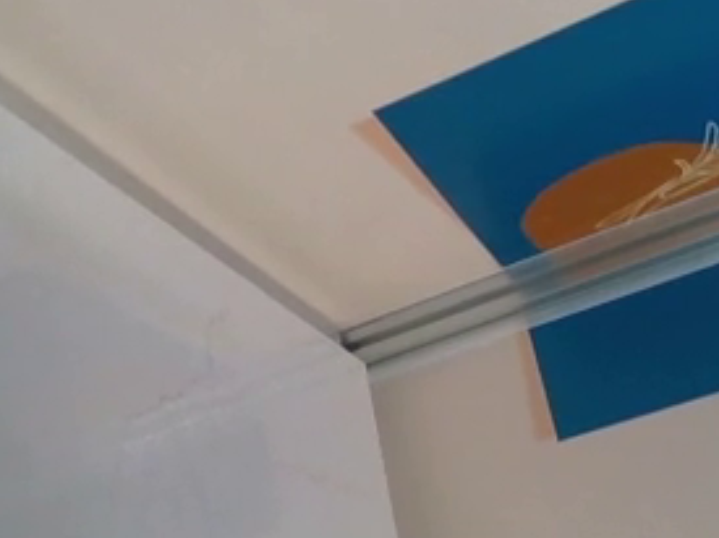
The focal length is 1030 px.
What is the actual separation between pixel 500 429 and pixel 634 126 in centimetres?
26.2

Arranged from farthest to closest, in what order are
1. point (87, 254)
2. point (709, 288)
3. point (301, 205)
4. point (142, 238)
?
1. point (709, 288)
2. point (301, 205)
3. point (142, 238)
4. point (87, 254)

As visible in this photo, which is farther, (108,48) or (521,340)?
(521,340)

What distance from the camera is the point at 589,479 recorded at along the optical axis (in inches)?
29.95

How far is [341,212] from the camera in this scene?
2.318ft

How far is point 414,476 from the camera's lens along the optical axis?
814mm

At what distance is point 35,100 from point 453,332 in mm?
408

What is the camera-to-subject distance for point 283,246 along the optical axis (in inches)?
28.73

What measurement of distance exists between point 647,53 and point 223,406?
32.2 cm

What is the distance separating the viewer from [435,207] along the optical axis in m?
0.72

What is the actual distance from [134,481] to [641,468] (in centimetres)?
41.8

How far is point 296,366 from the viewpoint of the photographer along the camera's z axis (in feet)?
2.29

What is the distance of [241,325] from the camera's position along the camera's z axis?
64.3 centimetres

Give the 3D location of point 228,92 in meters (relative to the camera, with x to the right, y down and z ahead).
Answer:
(-0.072, -0.097, 0.579)

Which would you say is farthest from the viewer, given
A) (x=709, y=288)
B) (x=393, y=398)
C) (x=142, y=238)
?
(x=393, y=398)

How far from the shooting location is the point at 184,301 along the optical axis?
586 millimetres

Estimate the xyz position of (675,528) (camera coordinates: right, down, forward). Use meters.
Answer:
(0.227, 0.187, 0.720)

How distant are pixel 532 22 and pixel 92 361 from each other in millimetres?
296

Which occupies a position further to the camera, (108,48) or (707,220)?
(707,220)

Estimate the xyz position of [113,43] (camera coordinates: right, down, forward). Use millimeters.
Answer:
(-124, -113, 530)

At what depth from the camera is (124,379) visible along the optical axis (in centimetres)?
49.9

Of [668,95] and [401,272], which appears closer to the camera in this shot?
[668,95]

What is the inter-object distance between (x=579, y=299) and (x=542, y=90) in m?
0.24
